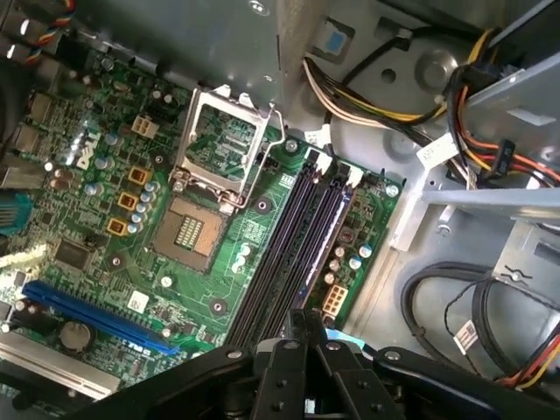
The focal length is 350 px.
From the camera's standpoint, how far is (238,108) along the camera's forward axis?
0.659ft

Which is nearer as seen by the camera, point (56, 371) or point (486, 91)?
point (486, 91)

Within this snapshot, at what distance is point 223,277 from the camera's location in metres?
0.23

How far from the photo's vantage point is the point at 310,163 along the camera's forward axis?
8.25 inches

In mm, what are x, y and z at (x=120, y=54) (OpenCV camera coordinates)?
(-106, -106, 227)

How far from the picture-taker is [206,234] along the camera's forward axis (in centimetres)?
22.8

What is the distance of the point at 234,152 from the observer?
0.23 m

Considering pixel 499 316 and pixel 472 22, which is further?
pixel 499 316

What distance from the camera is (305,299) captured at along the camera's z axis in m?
0.22

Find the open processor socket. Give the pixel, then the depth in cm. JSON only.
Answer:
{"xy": [190, 233], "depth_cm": 22.9}

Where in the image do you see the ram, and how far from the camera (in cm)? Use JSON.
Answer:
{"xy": [325, 237], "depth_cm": 20.2}

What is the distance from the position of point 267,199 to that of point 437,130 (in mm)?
122

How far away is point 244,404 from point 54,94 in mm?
224

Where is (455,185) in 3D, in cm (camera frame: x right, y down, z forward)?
(11.7, -1.9, 23.0)

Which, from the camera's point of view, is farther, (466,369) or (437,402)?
(466,369)

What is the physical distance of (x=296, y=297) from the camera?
22.5cm

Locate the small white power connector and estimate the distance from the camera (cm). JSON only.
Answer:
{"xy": [332, 302], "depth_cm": 22.0}

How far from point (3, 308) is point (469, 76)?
0.32 m

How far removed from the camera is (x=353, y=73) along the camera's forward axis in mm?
228

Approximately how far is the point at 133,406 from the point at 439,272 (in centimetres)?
20.9
